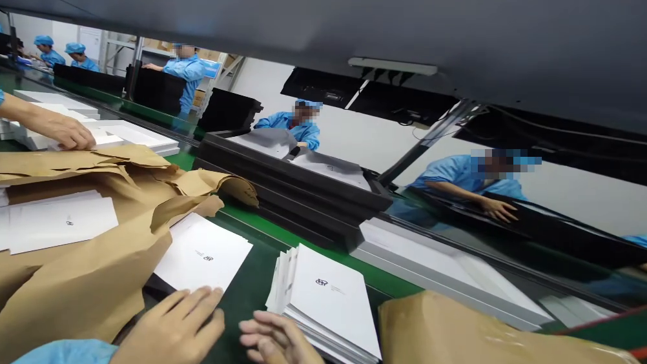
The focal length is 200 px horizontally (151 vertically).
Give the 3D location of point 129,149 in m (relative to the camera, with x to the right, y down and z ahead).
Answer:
(-0.450, -0.096, 0.358)

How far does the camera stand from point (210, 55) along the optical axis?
1811 mm

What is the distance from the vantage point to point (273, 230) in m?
0.545

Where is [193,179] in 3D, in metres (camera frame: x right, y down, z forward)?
(-0.271, 0.002, 0.404)

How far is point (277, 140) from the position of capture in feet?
2.075

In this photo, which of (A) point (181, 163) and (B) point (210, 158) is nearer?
(B) point (210, 158)

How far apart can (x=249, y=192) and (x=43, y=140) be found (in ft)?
1.688

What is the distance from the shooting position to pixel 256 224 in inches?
20.98

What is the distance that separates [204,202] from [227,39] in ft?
4.491

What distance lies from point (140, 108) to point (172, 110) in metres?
0.328

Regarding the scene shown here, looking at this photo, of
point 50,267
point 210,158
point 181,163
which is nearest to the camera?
point 50,267

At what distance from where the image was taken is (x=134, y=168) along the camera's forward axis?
1.378 feet

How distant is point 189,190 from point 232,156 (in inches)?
6.10

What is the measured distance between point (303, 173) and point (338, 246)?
0.273 m

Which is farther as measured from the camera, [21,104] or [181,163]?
[181,163]

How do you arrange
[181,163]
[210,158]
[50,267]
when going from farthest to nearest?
[181,163]
[210,158]
[50,267]

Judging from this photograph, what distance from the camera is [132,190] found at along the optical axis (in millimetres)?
355

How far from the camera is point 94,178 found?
305 millimetres

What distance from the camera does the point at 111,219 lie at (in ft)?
0.878

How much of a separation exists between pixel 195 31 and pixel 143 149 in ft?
4.385

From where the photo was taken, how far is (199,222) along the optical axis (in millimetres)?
338

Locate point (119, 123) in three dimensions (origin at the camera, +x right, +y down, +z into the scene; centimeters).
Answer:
(-79.6, -31.6, 56.5)
